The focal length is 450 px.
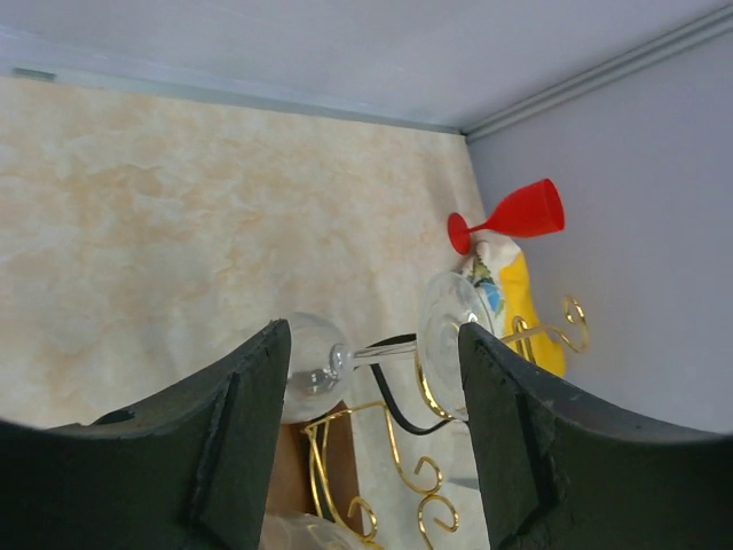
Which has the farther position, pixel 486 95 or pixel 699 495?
pixel 486 95

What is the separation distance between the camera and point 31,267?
0.307 meters

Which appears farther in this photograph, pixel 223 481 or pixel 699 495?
pixel 223 481

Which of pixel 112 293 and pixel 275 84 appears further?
pixel 275 84

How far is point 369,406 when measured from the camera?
52.4 cm

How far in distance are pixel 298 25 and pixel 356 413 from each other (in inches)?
15.96

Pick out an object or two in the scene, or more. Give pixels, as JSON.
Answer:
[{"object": "clear glass", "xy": [315, 367]}]

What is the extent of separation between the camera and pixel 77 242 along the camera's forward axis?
33.1cm

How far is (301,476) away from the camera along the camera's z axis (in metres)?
0.420

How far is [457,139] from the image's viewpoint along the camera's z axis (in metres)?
0.839

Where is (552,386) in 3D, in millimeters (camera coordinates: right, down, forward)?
(37, 23, 91)

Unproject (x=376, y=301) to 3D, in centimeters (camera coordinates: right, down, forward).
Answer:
(0.5, 3.3, 57.4)

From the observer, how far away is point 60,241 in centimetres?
32.3

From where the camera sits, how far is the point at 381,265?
598mm

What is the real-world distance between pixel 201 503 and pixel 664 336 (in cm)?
87.9

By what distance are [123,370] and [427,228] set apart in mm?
480

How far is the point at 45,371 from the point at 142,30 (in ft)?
0.901

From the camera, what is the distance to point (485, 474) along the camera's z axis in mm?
114
